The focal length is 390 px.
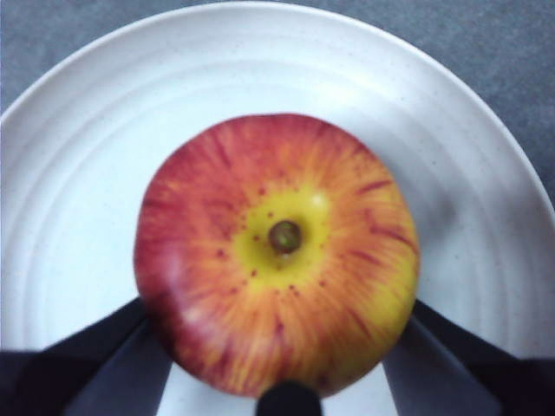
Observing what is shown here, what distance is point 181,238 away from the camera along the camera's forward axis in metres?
0.08

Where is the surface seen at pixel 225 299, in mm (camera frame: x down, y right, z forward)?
(19, -12, 80)

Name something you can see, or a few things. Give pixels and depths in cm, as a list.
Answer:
- apple [277,251]: 8.4 cm
- plate [88,173]: 14.7 cm

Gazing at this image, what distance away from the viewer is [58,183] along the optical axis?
0.14m

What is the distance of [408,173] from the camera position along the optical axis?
0.471 ft

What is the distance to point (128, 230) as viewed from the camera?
144 mm

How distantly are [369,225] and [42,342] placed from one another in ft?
0.41

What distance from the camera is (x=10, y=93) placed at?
0.512ft

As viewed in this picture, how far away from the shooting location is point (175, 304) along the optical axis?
0.269 ft

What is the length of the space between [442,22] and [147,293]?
0.14 metres

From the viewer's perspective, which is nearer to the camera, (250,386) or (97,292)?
(250,386)

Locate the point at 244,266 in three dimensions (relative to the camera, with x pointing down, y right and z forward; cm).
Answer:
(1.3, -0.8, 8.2)

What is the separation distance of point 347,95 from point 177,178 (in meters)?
0.08

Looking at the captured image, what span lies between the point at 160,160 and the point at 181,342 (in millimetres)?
85

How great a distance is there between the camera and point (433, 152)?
0.459 feet

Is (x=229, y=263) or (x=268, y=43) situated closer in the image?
(x=229, y=263)

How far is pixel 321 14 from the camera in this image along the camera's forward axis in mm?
135

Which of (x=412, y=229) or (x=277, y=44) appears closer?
(x=412, y=229)
